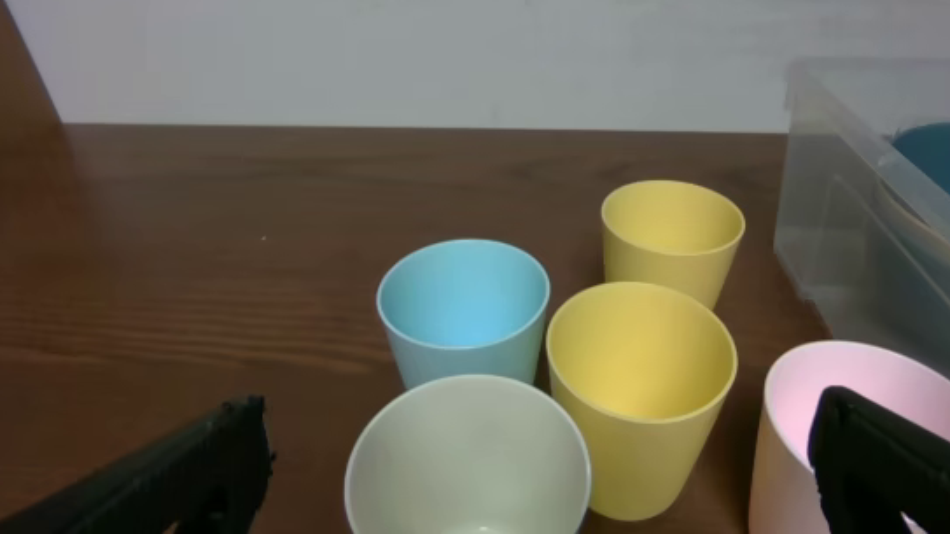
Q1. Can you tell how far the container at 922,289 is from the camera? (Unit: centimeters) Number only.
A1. 24.1

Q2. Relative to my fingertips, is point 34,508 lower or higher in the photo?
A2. Lower.

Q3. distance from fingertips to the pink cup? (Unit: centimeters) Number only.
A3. 19.2

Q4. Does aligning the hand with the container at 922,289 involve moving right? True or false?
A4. True.

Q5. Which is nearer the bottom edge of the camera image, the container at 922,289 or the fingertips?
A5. The fingertips.

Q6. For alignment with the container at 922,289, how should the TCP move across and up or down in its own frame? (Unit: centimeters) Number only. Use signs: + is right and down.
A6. 16.9, 6.1

